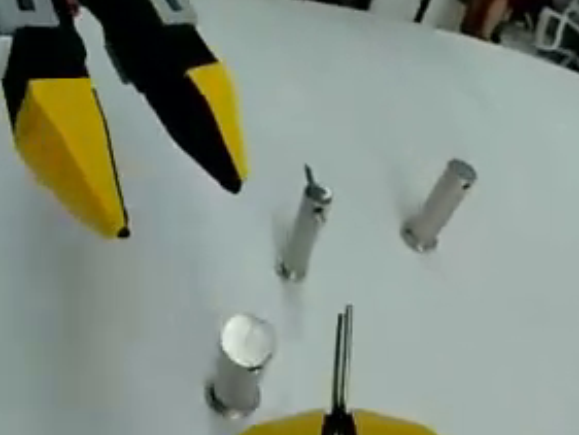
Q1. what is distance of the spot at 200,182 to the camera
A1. 27.4 cm

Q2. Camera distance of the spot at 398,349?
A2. 22.4 cm

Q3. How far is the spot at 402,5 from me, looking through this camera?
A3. 188.3 cm

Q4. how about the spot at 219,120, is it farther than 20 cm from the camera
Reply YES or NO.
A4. NO

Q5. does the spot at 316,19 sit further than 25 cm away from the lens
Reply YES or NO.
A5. YES

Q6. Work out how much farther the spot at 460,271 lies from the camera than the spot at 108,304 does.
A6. 6.6 cm

